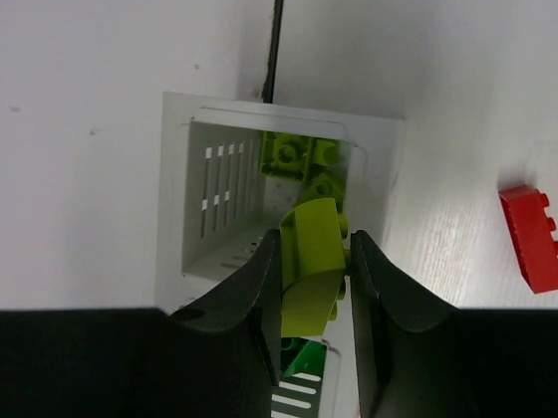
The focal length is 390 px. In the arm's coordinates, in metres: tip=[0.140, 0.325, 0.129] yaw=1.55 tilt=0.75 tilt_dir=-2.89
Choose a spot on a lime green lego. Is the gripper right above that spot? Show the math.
Lime green lego: at (311, 284)
Where the gripper would land: (318, 240)
Gap right in the picture: about 0.003 m
Gap up in the picture: about -0.009 m
Picture right, in the arm's axes = (cos(yaw), sin(yaw)) = (cos(1.55), sin(1.55)) = (0.021, 1.000)
Picture up, in the arm's axes = (-sin(yaw), cos(yaw)) = (-1.000, 0.021)
Move = gap right * picture right + gap up * picture up = 0.003 * (0.021, 1.000) + (-0.009) * (-1.000, 0.021) = (0.009, 0.003) m
Goal = tip + move = (0.140, 0.325) + (0.009, 0.003) = (0.149, 0.328) m
Length of the move = sqrt(0.009^2 + 0.003^2) = 0.009 m
Lined up (within 0.02 m)? 0.009 < 0.02, so yes
